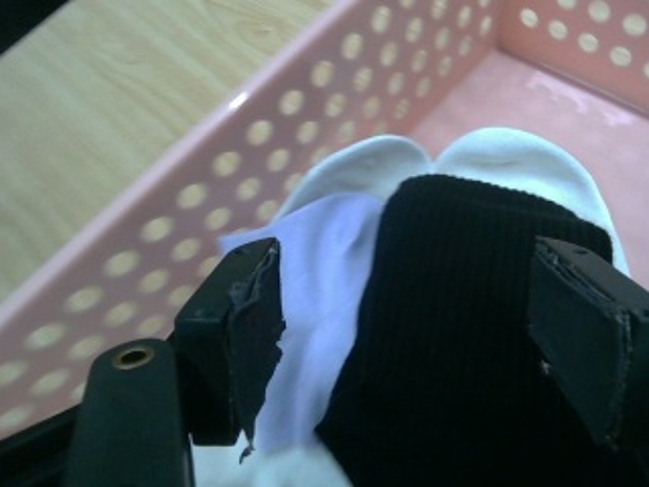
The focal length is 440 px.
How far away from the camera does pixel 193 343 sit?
7.1 cm

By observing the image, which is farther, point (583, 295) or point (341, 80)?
point (341, 80)

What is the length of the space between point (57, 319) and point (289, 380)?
0.076 meters

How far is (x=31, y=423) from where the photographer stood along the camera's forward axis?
154 mm

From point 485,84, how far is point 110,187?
0.681 ft

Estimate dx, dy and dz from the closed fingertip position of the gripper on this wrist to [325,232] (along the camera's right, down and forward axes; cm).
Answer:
(-1.9, -1.3, 6.5)

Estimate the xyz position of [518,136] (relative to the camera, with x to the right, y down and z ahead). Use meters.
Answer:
(0.079, -0.044, 0.173)

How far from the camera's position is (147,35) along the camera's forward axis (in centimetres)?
30.1

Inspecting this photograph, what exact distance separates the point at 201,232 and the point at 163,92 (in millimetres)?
156

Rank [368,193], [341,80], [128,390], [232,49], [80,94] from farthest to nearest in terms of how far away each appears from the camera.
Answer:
[80,94] > [232,49] > [368,193] > [341,80] > [128,390]

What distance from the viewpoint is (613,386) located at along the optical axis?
66 mm

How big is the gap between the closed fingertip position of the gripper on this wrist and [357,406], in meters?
0.055

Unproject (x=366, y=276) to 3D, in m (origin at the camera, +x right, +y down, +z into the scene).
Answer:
(0.017, 0.013, 0.172)

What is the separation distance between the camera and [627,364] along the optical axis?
64 millimetres

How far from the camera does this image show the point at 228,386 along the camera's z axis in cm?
7.1

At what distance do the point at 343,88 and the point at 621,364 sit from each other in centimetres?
12.9

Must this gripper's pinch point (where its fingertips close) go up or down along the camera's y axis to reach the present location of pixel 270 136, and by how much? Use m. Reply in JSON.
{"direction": "up", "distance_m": 0.045}

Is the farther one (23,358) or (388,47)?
(388,47)

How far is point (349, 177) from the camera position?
18.0 centimetres

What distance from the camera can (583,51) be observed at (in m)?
0.184

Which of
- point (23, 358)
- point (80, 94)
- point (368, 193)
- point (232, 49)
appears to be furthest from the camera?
point (80, 94)

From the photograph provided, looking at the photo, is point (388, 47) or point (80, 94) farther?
point (80, 94)

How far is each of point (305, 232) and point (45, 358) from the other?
0.093 meters

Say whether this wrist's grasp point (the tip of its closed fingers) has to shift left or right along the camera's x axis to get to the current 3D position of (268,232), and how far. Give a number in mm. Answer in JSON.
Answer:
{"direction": "left", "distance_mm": 40}

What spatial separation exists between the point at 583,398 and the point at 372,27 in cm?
13.4

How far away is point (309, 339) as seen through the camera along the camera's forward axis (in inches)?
6.49

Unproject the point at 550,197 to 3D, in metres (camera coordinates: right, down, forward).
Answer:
(0.092, -0.019, 0.172)
